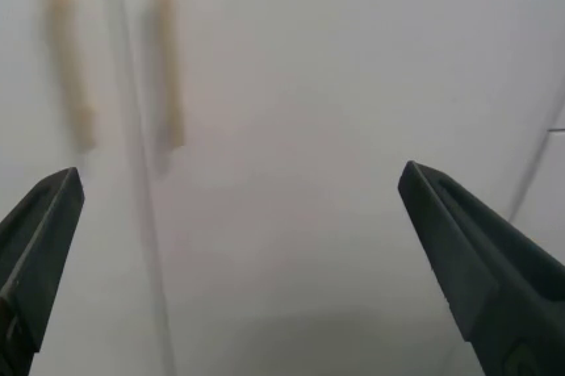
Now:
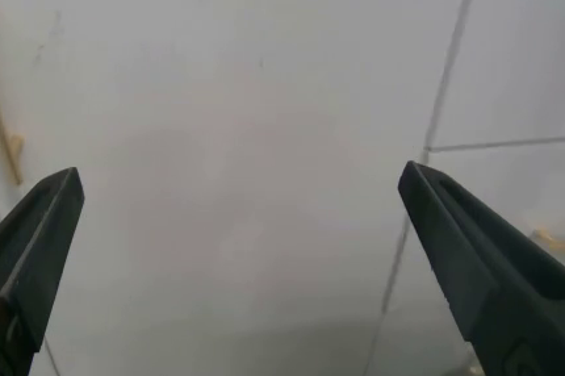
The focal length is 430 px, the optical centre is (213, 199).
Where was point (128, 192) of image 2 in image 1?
[263, 168]
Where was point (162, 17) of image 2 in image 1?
[329, 6]
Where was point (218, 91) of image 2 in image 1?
[364, 75]
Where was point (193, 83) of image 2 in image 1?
[343, 67]
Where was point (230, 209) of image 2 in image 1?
[351, 188]
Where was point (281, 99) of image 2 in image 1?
[418, 84]
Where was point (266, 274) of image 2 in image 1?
[369, 252]
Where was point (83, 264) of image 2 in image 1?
[207, 237]
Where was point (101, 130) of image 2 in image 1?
[253, 109]
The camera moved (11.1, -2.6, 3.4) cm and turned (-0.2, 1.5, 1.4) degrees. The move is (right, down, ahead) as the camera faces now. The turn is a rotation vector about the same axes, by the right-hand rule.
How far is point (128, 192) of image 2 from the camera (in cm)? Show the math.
Same point in image 1: (263, 168)
Lens distortion: small
Corrected for the turn = (263, 168) rotated by (0.2, -1.5, -1.4) degrees = (251, 166)
Disparity in x = 251 - 128 = 123 px
Pixels from centre = 251 - 213 = 38 px
Depth = (focal length * move right - pixels from centre * move ahead) / disparity = (430 * 11.1 - 38 * 3.4) / 123 = (4773 - 129.2) / 123 = 4643.8 / 123 = 37.8 cm
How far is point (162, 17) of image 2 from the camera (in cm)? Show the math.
Same point in image 1: (329, 6)
Lens distortion: small
Corrected for the turn = (329, 6) rotated by (0.2, -1.5, -1.4) degrees = (312, 3)
Disparity in x = 312 - 162 = 150 px
Pixels from centre = 312 - 213 = 99 px
Depth = (focal length * move right - pixels from centre * move ahead) / disparity = (430 * 11.1 - 99 * 3.4) / 150 = (4773 - 336.6) / 150 = 4436.4 / 150 = 29.6 cm
